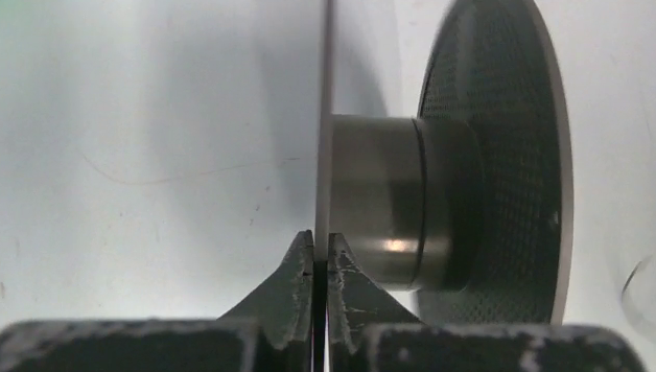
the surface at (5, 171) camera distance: 29.8 centimeters
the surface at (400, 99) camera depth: 33.1 centimeters
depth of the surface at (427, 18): 33.4 centimeters
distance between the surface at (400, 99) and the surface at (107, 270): 23.9 centimeters
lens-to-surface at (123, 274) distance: 30.7 centimeters
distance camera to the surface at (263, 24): 31.9 centimeters
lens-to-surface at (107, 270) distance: 30.6 centimeters
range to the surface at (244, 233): 31.7 centimeters
